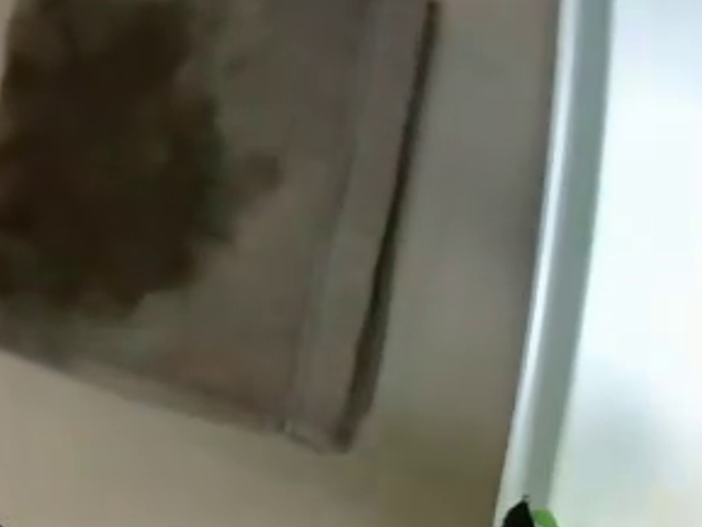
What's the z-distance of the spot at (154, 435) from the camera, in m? Approx. 0.327 meters
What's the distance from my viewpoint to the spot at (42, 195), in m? Approx. 0.325 meters
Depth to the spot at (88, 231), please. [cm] Approx. 32.1 centimeters
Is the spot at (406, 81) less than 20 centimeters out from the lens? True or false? False
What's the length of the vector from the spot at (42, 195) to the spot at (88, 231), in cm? Approx. 2.5 centimeters
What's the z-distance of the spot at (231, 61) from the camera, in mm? Approx. 308 millimeters
